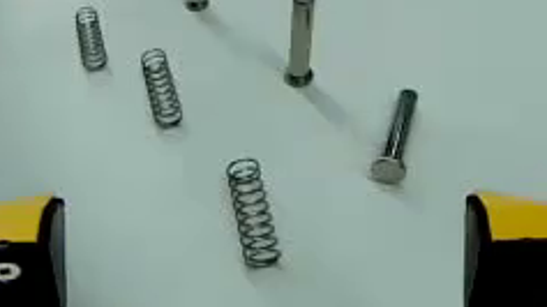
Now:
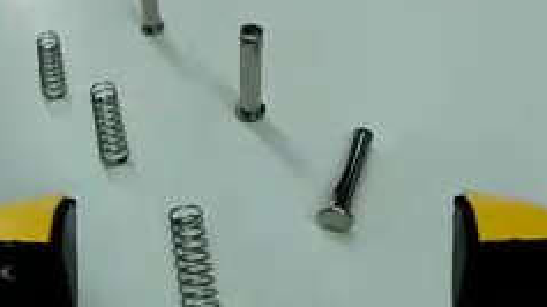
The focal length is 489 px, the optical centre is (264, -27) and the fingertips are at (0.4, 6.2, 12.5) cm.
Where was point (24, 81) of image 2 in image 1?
[63, 54]
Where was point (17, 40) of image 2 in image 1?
[55, 16]
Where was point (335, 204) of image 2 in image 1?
[387, 157]
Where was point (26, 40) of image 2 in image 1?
[64, 16]
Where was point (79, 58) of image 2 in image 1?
[118, 33]
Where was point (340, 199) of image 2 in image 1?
[390, 154]
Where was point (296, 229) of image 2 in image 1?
[348, 183]
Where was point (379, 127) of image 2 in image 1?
[421, 90]
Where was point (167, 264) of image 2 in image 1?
[226, 218]
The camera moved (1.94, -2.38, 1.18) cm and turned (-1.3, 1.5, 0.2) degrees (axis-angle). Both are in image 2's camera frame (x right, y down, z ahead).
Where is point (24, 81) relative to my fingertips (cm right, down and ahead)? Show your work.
Match in image 1: (63, 54)
Lens distortion: too large to triangulate
Depth by eye ≈ 27.3 cm
Right of the camera ≈ -15.0 cm
Down from the camera ≈ 6.7 cm
From the fingertips = (right, down, depth) − fingertips = (-15.0, 6.7, 27.3) − (0.4, 6.2, 12.5) = (-15.4, 0.5, 14.8) cm
Would the fingertips close on that exact spot? no
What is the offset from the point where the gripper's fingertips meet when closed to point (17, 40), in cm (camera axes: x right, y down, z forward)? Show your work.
Match in image 1: (55, 16)
Lens distortion: too large to triangulate
Depth by eye ≈ 30.6 cm
Right of the camera ≈ -17.1 cm
Down from the camera ≈ 4.6 cm
From the fingertips = (right, down, depth) − fingertips = (-17.1, 4.6, 30.6) − (0.4, 6.2, 12.5) = (-17.5, -1.6, 18.1) cm
Would the fingertips close on that exact spot? no
